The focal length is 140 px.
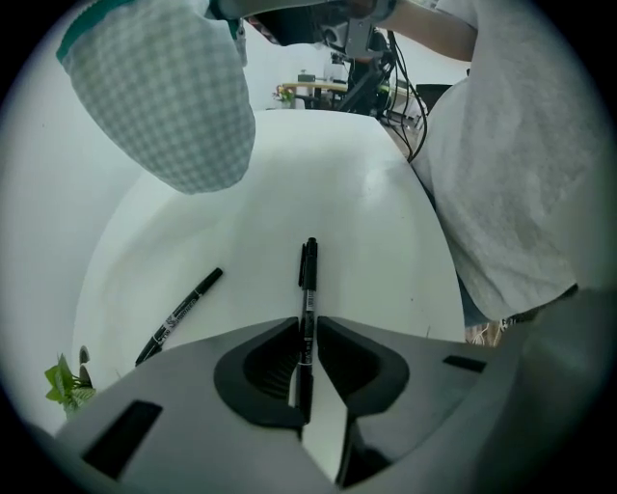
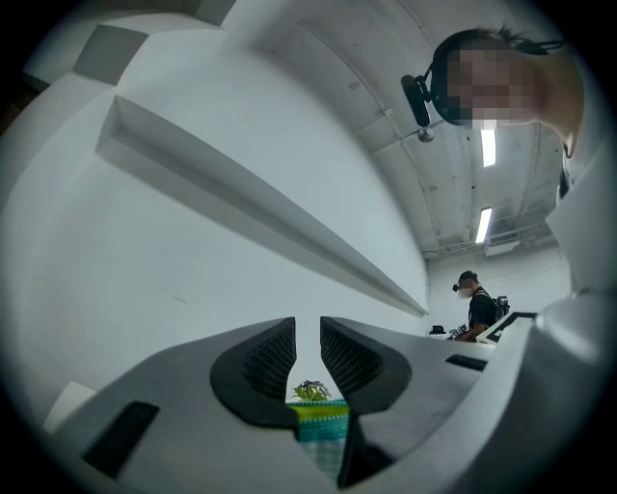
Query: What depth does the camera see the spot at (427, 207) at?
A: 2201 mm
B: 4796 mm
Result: A: 2201 mm
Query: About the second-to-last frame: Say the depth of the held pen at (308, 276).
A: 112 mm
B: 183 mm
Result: A: 112 mm
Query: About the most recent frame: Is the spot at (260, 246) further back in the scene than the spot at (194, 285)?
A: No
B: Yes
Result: B: Yes
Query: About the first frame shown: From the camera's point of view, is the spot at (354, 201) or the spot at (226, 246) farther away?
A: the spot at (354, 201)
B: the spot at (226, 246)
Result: A: the spot at (354, 201)
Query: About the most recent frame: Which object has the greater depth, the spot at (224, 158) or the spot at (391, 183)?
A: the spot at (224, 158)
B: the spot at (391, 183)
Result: B: the spot at (391, 183)
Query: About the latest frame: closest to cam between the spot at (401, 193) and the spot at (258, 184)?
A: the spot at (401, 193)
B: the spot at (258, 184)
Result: B: the spot at (258, 184)
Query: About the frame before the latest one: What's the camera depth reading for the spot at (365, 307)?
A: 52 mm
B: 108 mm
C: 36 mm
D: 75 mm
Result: B: 108 mm
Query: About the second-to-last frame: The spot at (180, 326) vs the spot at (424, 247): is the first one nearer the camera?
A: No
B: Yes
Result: B: Yes
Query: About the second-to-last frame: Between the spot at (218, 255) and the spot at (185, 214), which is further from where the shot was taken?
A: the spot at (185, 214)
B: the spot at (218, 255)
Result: A: the spot at (185, 214)
